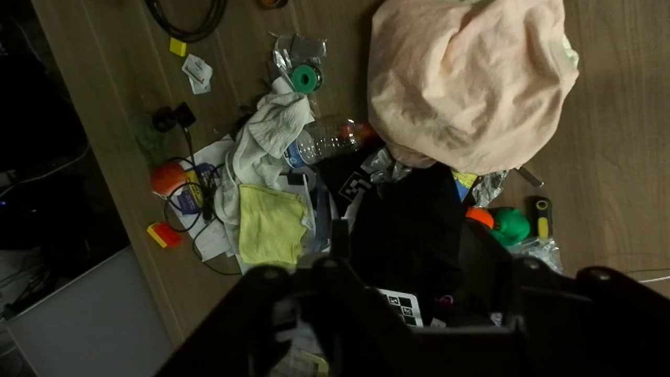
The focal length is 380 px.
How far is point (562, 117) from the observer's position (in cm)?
58.3

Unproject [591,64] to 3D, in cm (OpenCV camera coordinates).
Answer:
(36.3, -18.0, 54.7)

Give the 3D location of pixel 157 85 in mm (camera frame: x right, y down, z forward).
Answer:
(-401, -236, 861)

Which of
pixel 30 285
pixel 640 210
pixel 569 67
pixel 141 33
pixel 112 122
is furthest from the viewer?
pixel 30 285

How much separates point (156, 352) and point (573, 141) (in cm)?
129.3

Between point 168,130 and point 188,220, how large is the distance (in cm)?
24.4

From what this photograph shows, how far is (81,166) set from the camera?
224.3cm

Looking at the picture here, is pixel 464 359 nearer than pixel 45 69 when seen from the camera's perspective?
Yes

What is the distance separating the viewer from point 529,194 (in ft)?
2.095

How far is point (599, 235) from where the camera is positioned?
61.8 cm

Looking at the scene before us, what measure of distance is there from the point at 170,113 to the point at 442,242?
2.051ft

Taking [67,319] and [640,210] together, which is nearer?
[640,210]

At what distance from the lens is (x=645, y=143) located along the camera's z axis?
0.553 metres

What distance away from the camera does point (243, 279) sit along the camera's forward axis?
0.377ft

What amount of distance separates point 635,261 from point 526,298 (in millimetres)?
672

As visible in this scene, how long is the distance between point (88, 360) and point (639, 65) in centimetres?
145.0

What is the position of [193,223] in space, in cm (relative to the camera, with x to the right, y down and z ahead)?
(-35.5, 8.3, 95.6)

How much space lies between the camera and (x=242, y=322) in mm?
96

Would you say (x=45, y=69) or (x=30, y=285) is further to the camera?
(x=30, y=285)

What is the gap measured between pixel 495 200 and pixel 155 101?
75.6 centimetres

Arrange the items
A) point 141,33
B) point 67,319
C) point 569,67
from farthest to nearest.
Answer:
1. point 67,319
2. point 141,33
3. point 569,67

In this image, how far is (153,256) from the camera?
1080mm

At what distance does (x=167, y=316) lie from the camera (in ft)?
3.779
